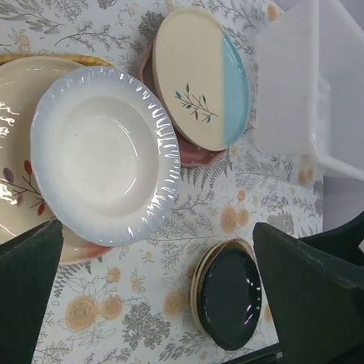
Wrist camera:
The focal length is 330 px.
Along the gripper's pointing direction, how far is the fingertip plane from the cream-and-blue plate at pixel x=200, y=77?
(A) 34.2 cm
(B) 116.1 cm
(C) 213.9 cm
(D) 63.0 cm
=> A
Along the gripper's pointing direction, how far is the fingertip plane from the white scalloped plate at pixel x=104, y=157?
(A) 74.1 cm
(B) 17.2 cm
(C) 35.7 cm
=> B
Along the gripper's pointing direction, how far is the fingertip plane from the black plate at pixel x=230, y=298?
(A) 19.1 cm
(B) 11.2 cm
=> B
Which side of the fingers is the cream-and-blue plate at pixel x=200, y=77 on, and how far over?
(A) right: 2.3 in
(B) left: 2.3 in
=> A
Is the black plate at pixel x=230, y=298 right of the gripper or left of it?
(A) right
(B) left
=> A
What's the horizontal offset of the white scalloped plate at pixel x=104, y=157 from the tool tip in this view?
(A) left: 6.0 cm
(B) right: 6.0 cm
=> A
